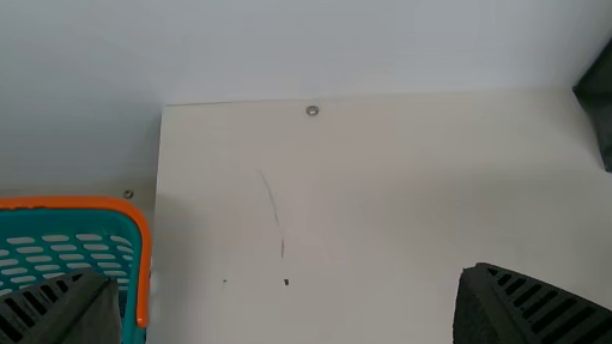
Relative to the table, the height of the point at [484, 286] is 317 millimeters.
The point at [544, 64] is 34 millimeters above the table.
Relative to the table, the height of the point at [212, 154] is 0 millimeters.
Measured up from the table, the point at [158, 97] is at 15 millimeters.
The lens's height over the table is 416 millimeters.
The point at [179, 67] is 55 millimeters above the table.
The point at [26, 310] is 323 millimeters above the table.
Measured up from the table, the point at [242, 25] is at 101 millimeters.
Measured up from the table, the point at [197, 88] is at 24 millimeters.
